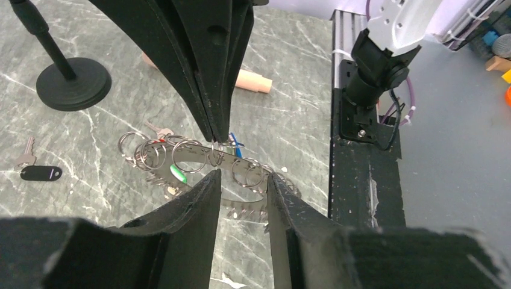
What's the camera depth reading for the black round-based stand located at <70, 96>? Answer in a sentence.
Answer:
The distance from the camera to the black round-based stand located at <70, 96> is 41.3 centimeters.
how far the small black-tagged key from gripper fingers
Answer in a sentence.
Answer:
The small black-tagged key is located 36.5 centimeters from the end effector's fingertips.
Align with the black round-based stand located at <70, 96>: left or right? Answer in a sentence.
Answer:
To grasp the black round-based stand located at <70, 96>, the jaws have to slide left.
